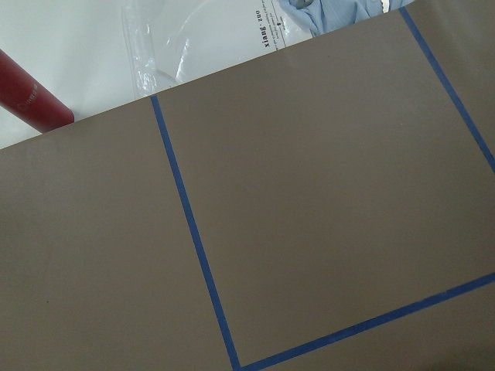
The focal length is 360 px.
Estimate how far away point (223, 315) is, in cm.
45.0
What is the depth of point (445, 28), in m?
0.538
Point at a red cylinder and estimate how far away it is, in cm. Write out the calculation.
Position in the image: (31, 100)
Edges: (12, 114), (38, 83)
Size in pixels = √((38 - 12)² + (114 - 83)²) = 40 px
Physical size ≈ 5.7 cm
Depth = focal length × physical size / size in pixels = 360 × 5.7 / 40 = 51.3 cm
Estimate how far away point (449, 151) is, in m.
0.486
